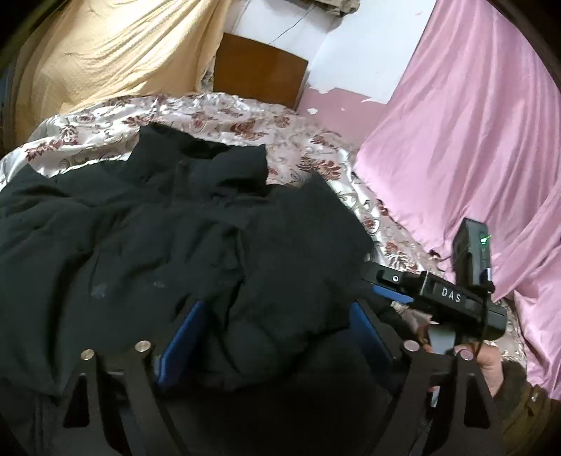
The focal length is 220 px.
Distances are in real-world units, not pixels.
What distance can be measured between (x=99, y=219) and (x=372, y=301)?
358 mm

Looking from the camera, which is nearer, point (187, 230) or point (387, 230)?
point (187, 230)

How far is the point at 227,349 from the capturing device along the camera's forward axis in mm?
167

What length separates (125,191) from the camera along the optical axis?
0.761 feet

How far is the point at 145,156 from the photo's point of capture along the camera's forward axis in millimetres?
257

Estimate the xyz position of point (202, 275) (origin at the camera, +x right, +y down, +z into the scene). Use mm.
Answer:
(-77, 32, 212)

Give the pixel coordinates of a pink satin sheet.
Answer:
[473, 140]

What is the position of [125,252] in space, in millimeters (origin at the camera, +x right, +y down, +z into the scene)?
(-158, 8, 186)

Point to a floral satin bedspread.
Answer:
(217, 116)

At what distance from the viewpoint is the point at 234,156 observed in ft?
1.07

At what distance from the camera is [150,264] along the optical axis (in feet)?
0.64

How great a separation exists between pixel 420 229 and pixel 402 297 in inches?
22.07

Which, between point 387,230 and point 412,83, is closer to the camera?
point 387,230

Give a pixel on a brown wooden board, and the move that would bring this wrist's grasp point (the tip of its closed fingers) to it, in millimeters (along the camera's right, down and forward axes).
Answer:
(259, 70), offset (-124, -1303, 1067)

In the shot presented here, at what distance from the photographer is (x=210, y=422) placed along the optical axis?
0.11 meters

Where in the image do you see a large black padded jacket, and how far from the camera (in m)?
(147, 225), 0.224 m

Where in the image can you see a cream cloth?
[105,53]

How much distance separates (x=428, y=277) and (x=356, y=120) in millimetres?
1286

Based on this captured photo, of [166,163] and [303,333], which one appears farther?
[166,163]

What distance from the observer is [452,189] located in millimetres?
572

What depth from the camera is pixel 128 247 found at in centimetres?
19.2

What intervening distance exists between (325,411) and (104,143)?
1.792 ft
